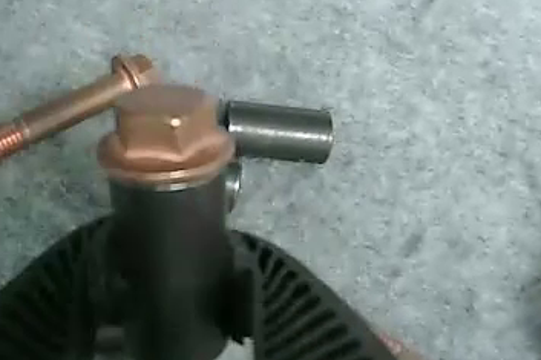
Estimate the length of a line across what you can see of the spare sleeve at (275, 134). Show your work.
Physical span ~ 1.7 cm
Endpoints: (274, 160), (278, 106)
Span in the image = sqrt((278 - 274)**2 + (160 - 106)**2) = 54 px
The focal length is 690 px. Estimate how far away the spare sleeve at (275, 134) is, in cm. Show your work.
Depth = focal length * physical span / span in the image = 690 * 1.7 / 54 = 21.7 cm
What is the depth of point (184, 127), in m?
0.106
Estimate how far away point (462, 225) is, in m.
0.221
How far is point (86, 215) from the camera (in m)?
0.201
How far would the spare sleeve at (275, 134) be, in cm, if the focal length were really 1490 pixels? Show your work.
Depth = focal length * physical span / span in the image = 1490 * 1.7 / 54 = 46.9 cm
